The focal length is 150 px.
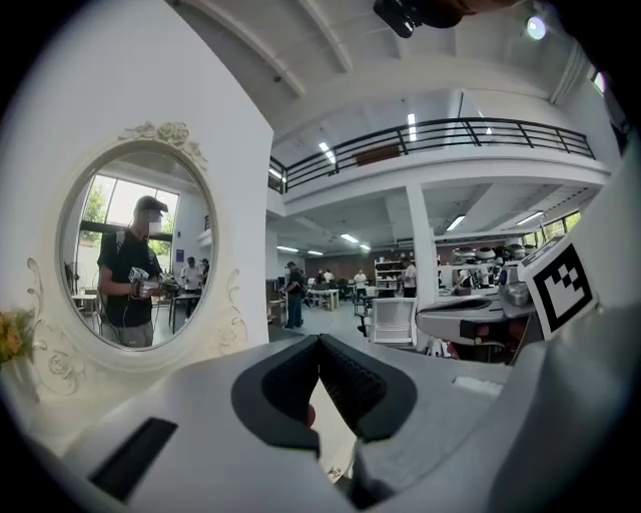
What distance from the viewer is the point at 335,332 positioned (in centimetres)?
335.9

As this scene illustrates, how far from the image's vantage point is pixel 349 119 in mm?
3161

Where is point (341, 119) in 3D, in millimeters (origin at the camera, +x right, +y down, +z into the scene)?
(553, -3648, 3160)

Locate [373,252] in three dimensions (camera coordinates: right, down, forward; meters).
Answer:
(1.907, -0.156, 5.267)

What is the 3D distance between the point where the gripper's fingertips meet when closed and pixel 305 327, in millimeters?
4026

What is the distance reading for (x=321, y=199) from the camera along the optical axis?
259.2 cm

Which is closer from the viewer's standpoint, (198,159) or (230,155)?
(198,159)

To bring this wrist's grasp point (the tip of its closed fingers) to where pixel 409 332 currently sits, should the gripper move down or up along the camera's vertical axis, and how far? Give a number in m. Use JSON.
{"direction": "down", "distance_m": 0.726}

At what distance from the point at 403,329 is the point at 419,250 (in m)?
1.043

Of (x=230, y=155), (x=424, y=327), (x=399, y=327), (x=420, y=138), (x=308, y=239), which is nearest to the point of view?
(x=424, y=327)

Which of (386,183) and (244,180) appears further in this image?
(386,183)

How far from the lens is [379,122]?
10.305 feet

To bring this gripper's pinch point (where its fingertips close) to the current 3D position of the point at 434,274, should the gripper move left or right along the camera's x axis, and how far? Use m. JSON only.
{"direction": "right", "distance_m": 1.501}

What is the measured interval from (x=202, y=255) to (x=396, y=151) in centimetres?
307.3

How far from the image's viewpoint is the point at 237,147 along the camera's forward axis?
50.8 centimetres

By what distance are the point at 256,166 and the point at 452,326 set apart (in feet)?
2.771

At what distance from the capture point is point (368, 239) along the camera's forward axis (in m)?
5.075

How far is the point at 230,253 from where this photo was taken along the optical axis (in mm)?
480

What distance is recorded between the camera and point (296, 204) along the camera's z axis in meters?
2.841

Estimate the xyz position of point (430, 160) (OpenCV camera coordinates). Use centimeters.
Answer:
(160.3, -141.0, 169.1)

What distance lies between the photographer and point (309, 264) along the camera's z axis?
5.305 metres

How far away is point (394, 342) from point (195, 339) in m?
1.622

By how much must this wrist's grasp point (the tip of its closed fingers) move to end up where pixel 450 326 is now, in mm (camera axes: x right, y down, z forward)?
(129, 19, 12)

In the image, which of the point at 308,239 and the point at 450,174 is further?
the point at 308,239

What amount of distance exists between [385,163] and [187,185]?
8.262 ft

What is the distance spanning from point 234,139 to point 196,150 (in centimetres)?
22.0

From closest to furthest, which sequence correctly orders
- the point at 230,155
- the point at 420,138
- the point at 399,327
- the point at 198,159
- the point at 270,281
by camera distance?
the point at 198,159
the point at 230,155
the point at 399,327
the point at 420,138
the point at 270,281
